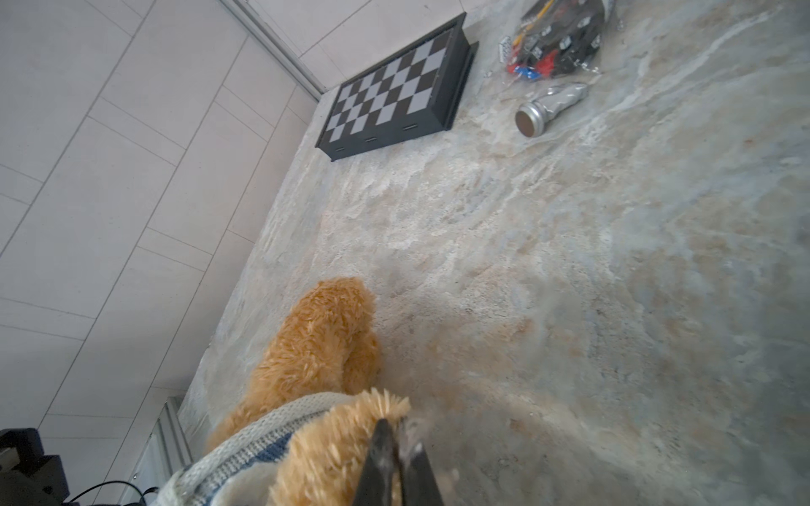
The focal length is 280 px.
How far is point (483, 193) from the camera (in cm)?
27.3
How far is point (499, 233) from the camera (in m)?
0.25
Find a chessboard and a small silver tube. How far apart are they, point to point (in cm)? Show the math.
Chessboard: pixel (394, 88), depth ≈ 38.3 cm
Small silver tube: pixel (547, 107), depth ≈ 24.1 cm
Difference across the image ≈ 16.3 cm
Depth difference = 38.3 − 24.1 = 14.2 cm
Straight-line distance = √(difference across the image² + depth difference²) = √(16.3² + 14.2²) = 21.6 cm
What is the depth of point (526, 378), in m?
0.20
